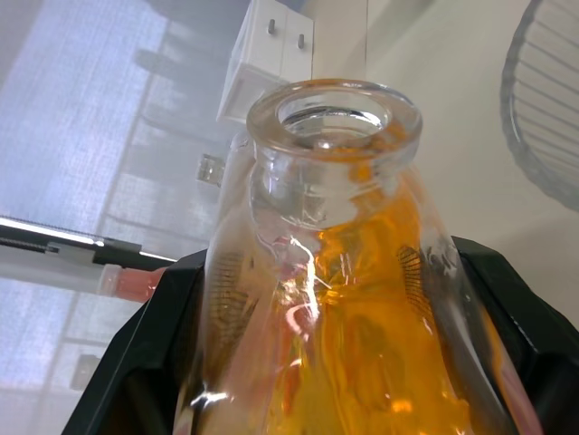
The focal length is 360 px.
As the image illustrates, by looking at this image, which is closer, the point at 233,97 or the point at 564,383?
the point at 564,383

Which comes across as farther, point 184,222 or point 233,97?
point 184,222

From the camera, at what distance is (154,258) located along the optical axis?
71.5 cm

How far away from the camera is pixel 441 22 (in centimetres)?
26.6

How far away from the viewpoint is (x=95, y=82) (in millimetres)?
793

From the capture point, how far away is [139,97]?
828mm

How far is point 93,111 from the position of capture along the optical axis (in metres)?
0.77

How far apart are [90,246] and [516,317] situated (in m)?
0.74

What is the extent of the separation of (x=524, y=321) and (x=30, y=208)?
80.6cm

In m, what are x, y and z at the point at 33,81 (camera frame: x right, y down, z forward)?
(-0.518, -0.278, 0.738)

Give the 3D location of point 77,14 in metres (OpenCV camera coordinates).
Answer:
(-0.475, -0.463, 0.818)

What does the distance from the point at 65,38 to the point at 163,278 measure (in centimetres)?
94.5

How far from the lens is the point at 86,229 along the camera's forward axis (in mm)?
705

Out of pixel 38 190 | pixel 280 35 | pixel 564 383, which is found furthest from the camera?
pixel 38 190

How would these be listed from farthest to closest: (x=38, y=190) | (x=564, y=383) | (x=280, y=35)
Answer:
(x=38, y=190), (x=280, y=35), (x=564, y=383)

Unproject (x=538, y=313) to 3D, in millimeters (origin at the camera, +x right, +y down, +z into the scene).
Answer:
(47, 18, 64)

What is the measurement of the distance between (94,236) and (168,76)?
42.6 centimetres

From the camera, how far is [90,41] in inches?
32.03

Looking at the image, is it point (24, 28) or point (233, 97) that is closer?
point (233, 97)

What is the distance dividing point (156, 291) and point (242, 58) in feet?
1.49

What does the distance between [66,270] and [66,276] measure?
12 millimetres

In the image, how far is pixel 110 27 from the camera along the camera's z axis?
2.765 ft

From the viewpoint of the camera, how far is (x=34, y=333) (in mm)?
624
